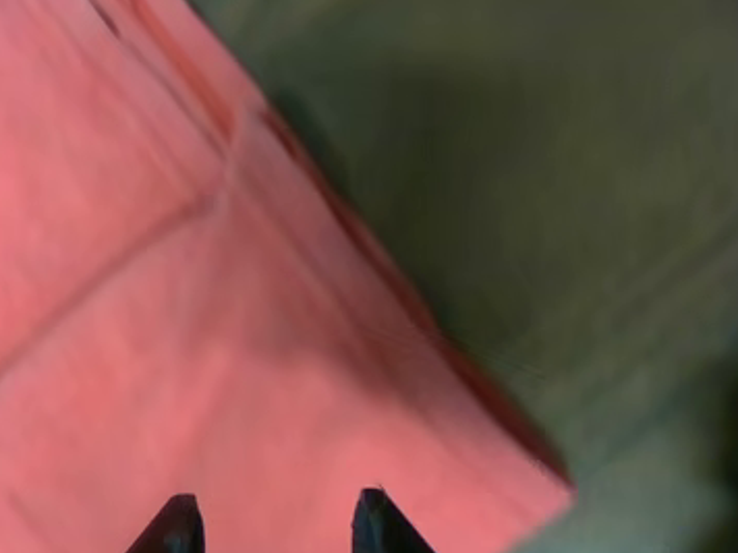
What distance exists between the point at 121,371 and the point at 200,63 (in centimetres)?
10.5

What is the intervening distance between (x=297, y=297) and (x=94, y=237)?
0.243ft

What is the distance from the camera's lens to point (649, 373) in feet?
0.609

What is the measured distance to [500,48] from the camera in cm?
20.6

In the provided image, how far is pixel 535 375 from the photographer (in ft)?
0.622

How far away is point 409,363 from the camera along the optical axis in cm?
19.5

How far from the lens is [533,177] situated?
199mm

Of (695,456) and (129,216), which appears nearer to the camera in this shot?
(695,456)

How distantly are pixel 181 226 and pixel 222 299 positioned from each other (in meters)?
0.028

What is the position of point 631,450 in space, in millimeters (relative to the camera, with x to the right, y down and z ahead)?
(67, 45, 183)

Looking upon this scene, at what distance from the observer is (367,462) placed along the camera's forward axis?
0.630 feet

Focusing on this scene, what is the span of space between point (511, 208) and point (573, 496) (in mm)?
80

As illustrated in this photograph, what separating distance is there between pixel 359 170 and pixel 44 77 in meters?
0.121

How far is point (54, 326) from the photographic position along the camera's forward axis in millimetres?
213

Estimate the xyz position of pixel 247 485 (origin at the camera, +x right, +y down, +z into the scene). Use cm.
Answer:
(-3.6, 6.2, 19.6)

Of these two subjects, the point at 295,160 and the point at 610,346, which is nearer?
the point at 610,346

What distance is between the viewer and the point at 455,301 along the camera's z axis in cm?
19.6

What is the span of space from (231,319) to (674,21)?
15.1 cm

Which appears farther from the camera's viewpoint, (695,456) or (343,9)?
(343,9)

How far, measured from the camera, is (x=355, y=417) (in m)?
0.195

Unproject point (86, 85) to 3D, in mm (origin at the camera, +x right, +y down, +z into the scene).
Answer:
(-99, -67, 226)
